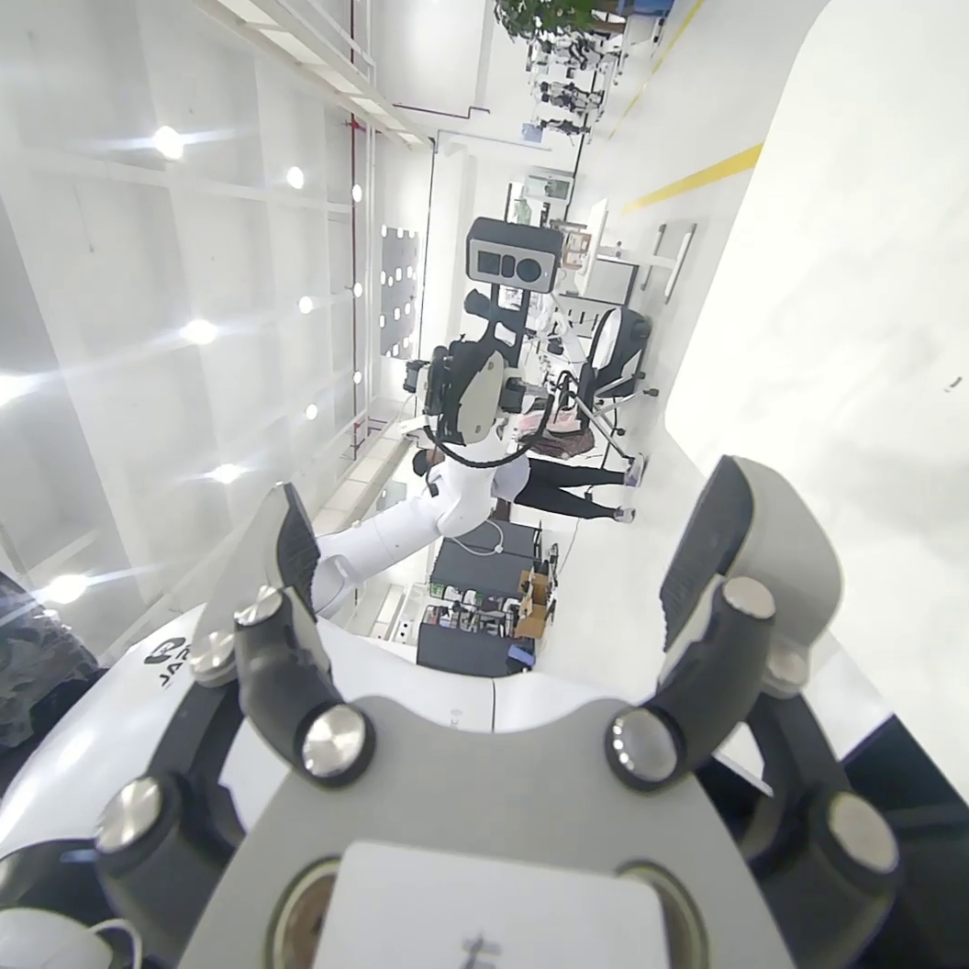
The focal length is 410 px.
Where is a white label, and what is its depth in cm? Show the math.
Pixel: (401, 907)
Opposite edges: (330, 905), (659, 905)
Apparent size = 659 - 330 = 329 px
True size: about 3.5 cm
Distance = focal length * true size / apparent size = 410 * 3.5 / 329 = 4.4 cm
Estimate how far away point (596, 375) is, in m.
2.85
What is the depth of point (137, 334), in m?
4.18
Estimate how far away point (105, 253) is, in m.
3.85
